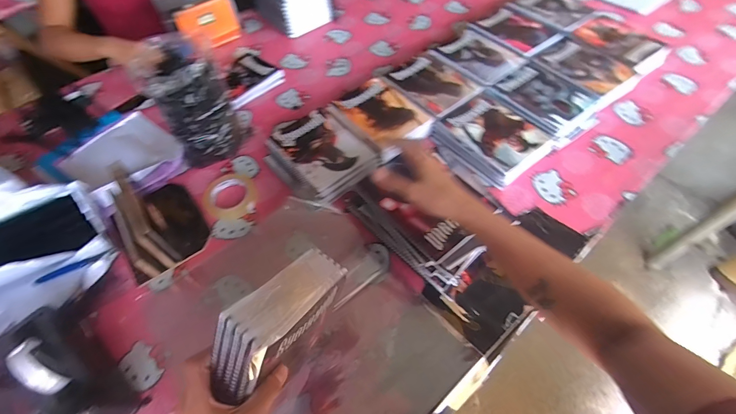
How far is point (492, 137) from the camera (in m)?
0.740
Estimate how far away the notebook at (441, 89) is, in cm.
84.1
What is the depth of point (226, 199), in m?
0.719
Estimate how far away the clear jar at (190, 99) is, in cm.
72.1
